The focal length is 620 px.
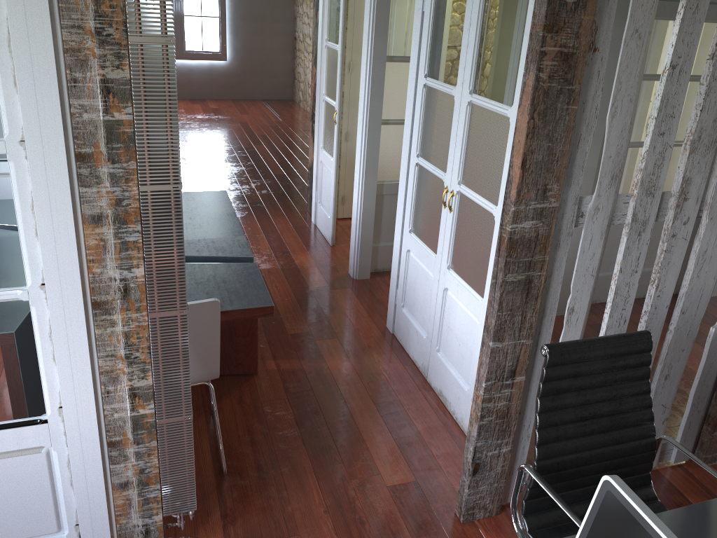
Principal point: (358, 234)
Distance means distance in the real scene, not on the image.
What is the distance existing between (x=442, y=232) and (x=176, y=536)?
182cm

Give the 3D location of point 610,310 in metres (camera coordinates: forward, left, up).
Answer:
(2.44, -0.99, -0.30)

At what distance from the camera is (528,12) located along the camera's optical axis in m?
2.37

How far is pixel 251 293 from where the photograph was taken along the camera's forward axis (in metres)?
2.94

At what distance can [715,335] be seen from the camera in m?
2.70

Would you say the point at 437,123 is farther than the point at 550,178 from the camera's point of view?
Yes

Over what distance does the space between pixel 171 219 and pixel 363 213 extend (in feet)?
9.01

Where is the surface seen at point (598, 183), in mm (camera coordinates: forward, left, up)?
(2185, -845, 180)

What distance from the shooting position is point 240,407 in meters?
3.18

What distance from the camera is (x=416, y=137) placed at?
134 inches

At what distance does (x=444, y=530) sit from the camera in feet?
8.32

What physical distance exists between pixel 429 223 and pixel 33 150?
2.14 m

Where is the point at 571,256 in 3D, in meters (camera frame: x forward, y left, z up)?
(4.15, -1.42, -0.15)

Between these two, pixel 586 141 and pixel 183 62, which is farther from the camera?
pixel 183 62

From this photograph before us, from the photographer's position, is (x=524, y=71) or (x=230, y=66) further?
(x=230, y=66)

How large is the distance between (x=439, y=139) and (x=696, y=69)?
3096mm

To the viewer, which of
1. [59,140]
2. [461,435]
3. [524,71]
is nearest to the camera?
[59,140]

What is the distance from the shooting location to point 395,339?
12.8ft

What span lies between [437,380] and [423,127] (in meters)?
1.37

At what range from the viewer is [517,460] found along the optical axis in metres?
2.59

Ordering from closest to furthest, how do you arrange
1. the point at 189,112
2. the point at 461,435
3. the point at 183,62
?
the point at 461,435, the point at 189,112, the point at 183,62

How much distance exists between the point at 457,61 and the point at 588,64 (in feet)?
3.42

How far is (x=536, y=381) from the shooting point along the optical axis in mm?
2452
